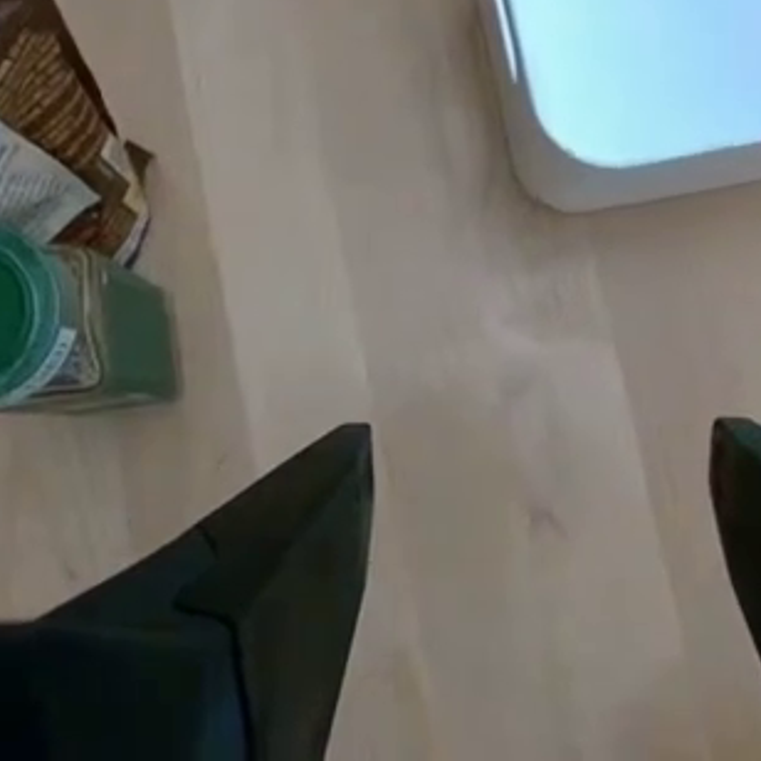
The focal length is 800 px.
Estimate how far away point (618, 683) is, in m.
0.290
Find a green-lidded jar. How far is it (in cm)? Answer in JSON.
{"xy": [16, 324], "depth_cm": 18.8}
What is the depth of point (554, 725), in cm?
28.7
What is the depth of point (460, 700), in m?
0.286
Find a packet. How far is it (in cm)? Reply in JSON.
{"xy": [3, 154], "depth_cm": 21.4}
